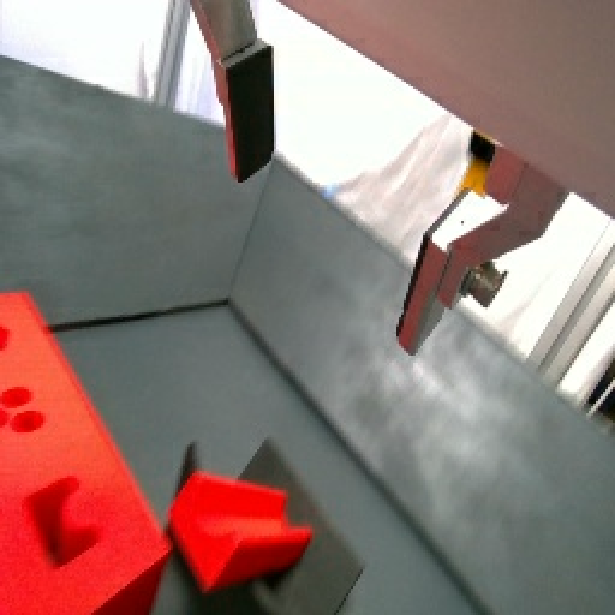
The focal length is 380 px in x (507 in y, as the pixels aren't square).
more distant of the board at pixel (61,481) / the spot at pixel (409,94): The spot at pixel (409,94)
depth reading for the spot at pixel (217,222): 21.7 in
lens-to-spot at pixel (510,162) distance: 3.7 in
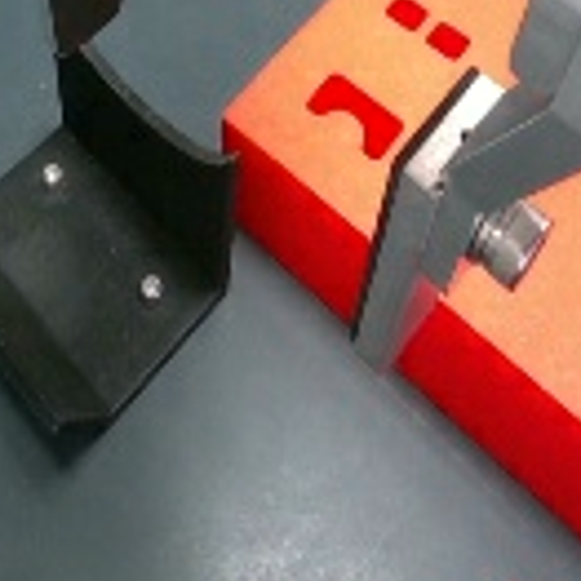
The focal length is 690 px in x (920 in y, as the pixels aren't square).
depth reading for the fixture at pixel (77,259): 13.0 in
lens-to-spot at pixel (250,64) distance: 16.4 in
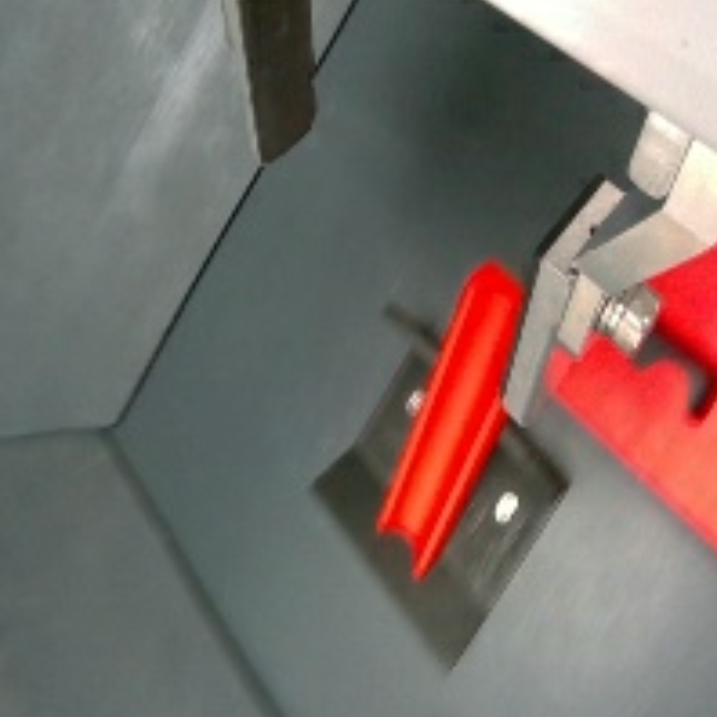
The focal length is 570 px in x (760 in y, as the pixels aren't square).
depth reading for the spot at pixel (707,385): 12.0 in
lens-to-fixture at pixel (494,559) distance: 13.7 in
